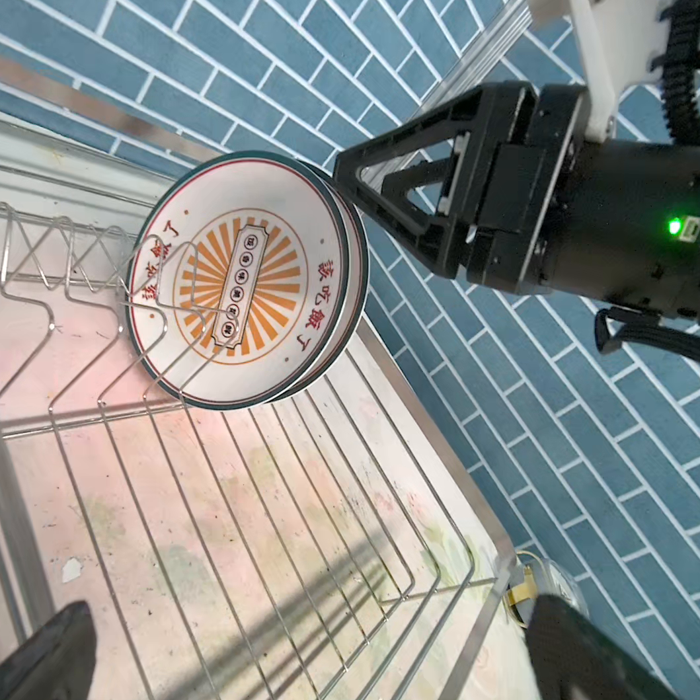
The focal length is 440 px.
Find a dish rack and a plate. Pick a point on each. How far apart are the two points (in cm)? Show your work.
Dish rack: pixel (281, 572), depth ≈ 32.6 cm
Plate: pixel (242, 261), depth ≈ 33.5 cm
Difference in the image plane ≈ 21.6 cm
Depth difference = 33.5 - 32.6 = 0.9 cm
Straight-line distance = √(difference in the image plane² + depth difference²) = √(21.6² + 0.9²) = 21.6 cm
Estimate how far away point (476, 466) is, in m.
0.711
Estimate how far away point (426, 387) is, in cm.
74.8
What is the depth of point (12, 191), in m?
0.366
